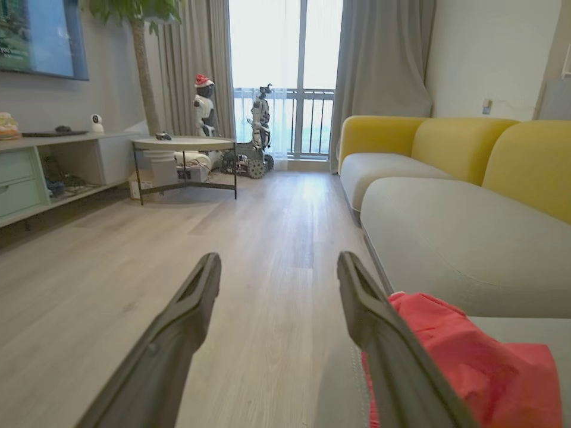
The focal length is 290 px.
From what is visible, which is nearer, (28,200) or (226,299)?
(226,299)

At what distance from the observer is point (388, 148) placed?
8.840 ft

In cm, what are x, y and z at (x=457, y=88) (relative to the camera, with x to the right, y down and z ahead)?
(146.8, -107.4, 254.0)

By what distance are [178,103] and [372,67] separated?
223.6 centimetres

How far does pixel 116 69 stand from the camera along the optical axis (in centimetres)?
268.0

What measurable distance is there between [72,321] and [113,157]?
4.652ft

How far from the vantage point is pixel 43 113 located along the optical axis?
1949 millimetres

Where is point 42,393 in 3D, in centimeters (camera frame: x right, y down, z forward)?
(-60.8, 45.0, 70.1)

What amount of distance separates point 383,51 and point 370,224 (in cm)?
259.4

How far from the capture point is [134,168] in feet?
7.406

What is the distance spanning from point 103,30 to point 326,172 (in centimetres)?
263.0

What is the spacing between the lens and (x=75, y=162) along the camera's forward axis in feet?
6.461

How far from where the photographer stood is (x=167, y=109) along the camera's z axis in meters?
3.393

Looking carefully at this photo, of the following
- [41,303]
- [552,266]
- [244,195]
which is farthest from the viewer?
[244,195]

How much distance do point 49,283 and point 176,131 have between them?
2666 millimetres

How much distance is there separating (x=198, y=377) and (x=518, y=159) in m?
1.518

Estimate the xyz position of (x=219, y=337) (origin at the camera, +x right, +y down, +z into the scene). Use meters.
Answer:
(-0.205, 0.387, 0.915)

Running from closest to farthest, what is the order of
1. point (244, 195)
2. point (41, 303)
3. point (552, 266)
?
point (552, 266)
point (41, 303)
point (244, 195)

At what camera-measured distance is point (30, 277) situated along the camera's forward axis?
1211 millimetres

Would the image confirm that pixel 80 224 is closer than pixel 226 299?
No

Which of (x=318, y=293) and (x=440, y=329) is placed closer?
(x=440, y=329)

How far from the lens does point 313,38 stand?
349.1cm

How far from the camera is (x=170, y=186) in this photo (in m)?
2.295
